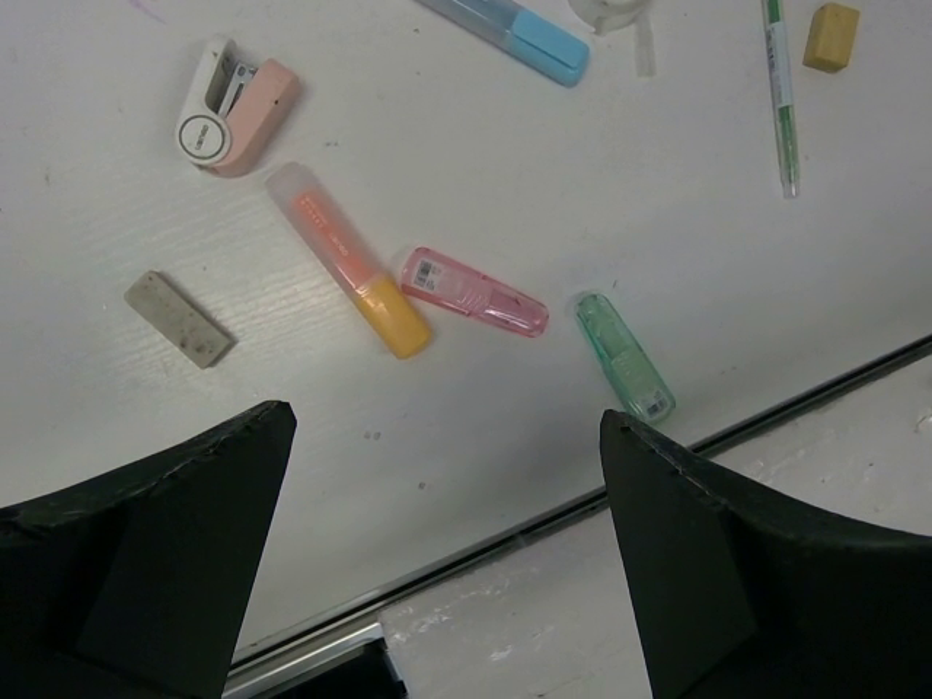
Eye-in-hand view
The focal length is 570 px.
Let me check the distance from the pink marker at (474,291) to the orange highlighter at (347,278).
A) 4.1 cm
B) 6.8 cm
B
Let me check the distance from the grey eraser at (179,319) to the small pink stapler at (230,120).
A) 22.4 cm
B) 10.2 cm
B
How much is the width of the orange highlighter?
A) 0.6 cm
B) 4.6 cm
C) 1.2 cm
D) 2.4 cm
D
